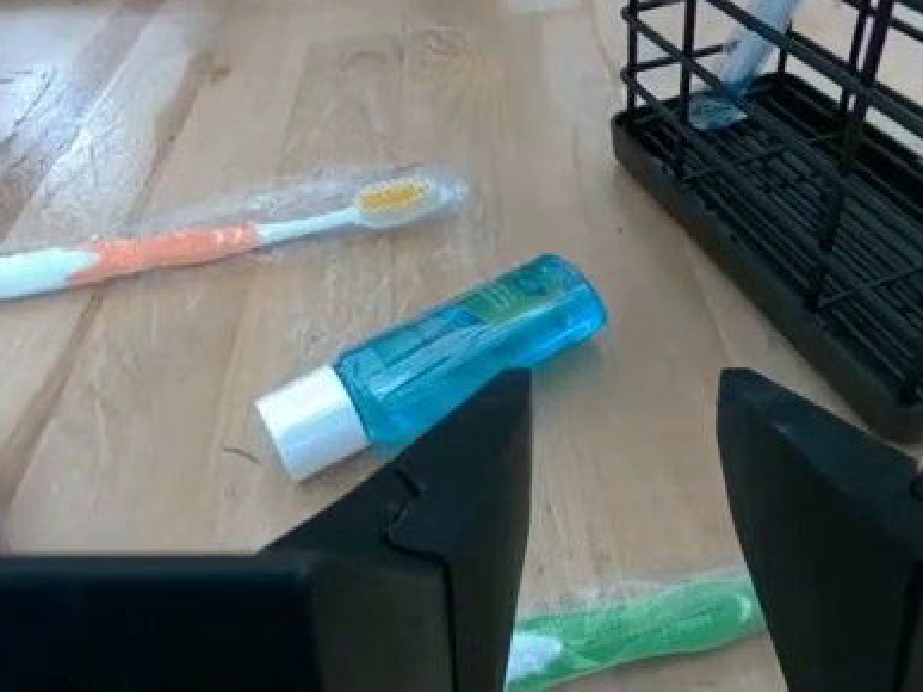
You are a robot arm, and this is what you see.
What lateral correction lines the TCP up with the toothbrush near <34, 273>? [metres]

left by 0.175

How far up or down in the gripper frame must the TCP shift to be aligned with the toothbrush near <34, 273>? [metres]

down by 0.032

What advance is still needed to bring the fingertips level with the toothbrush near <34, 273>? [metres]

0.129

